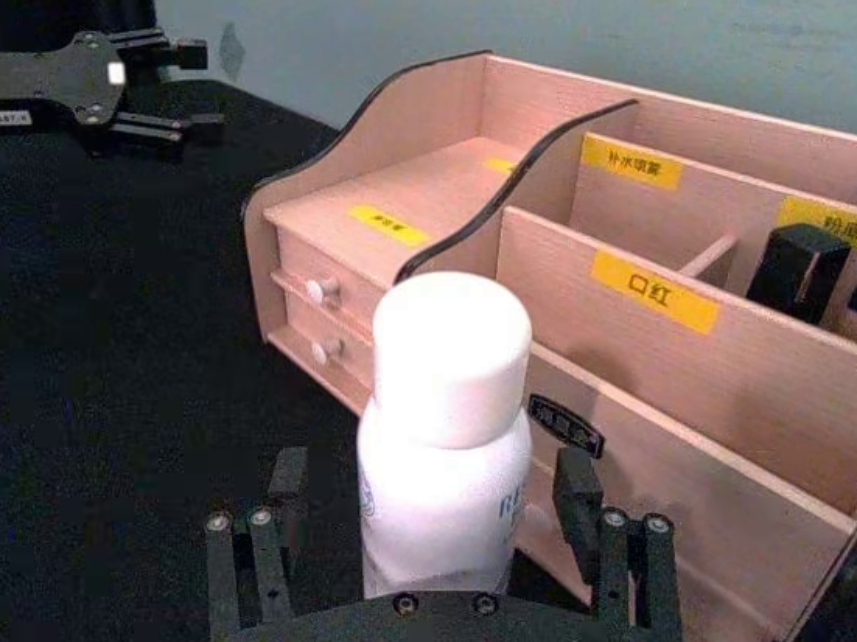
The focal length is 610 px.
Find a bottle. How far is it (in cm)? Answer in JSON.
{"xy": [445, 414], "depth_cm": 12.9}
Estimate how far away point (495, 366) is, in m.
0.125
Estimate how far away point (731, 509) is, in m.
0.173
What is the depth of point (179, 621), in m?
0.220
